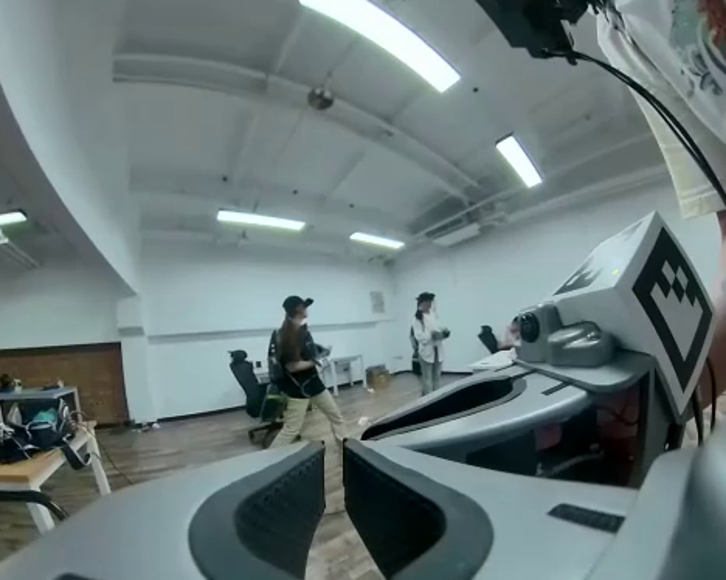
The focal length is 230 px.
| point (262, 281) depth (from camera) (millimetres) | 4418 |
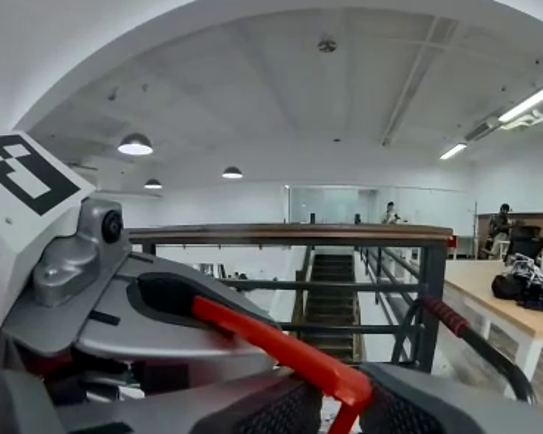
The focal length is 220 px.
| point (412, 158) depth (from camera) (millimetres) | 5638 |
